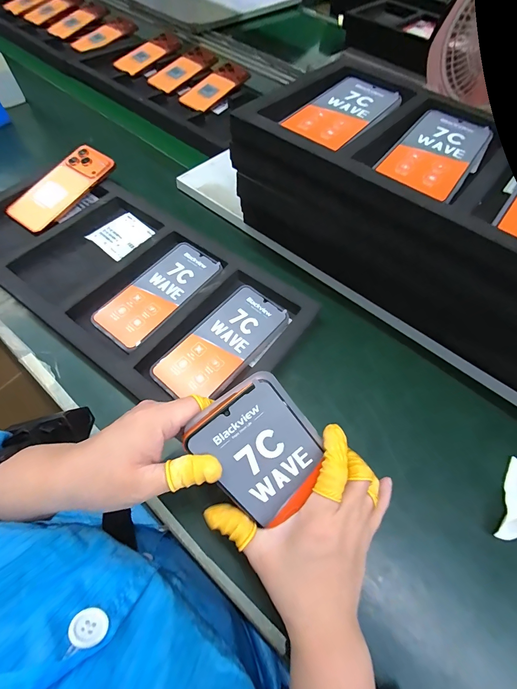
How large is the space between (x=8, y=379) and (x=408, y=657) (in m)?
0.931

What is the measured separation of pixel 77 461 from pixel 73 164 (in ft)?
1.586

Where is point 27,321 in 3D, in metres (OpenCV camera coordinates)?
(-0.288, -0.029, 0.391)

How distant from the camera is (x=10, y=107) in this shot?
628mm

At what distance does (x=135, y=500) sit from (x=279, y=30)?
54.33 inches

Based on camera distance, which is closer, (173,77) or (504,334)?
(504,334)

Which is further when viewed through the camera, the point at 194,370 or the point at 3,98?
the point at 3,98

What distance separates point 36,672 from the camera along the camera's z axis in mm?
141

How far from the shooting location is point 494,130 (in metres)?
0.347

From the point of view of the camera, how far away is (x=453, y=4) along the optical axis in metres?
0.544

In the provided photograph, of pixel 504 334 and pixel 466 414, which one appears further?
pixel 466 414

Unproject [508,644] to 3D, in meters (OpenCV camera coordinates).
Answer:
(0.207, 0.250, 0.261)

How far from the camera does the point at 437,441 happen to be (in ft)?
1.116

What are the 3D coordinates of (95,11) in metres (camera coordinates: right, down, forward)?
(-0.424, -0.865, 0.814)

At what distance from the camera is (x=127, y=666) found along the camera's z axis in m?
0.171

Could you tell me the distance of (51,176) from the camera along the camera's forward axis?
48.2 centimetres

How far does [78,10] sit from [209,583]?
1.288 metres

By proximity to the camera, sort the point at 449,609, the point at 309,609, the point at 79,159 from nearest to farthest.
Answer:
the point at 309,609 < the point at 449,609 < the point at 79,159

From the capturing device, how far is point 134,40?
770mm

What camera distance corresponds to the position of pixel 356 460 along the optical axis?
0.237m

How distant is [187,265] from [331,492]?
1.079 ft

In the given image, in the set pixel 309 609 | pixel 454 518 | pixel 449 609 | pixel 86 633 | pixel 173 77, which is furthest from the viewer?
pixel 173 77

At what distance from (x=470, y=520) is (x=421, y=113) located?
440 mm
